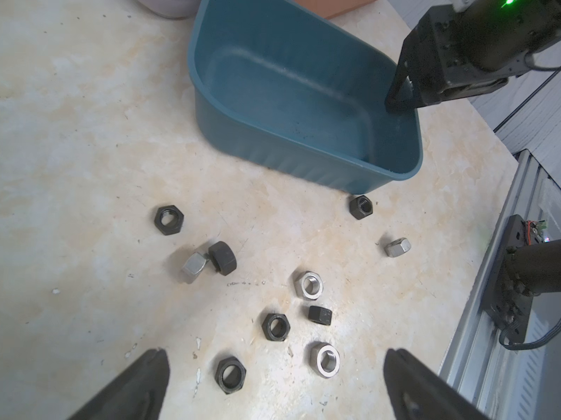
Q1. I'd like the distance from the camera to the silver nut at 324,359. Use mm. Tell me briefly.
A1. Maybe 205 mm.

Q2. How far does the camera sit from the surface at 477,120 in mm? Answer in a sentence.
A2. I'd say 493 mm.

Q3. What is the distance between the camera and the surface at 319,48 in mm? Answer in a sentence.
A3. The camera is 282 mm from the surface at 319,48.

Q4. camera to the black nut at 230,369 distance pls
Use mm. Answer in a sentence.
A4. The depth is 174 mm.

Q5. Camera-to-surface at 380,22 range in mm? Tell me briefly.
A5. About 461 mm.

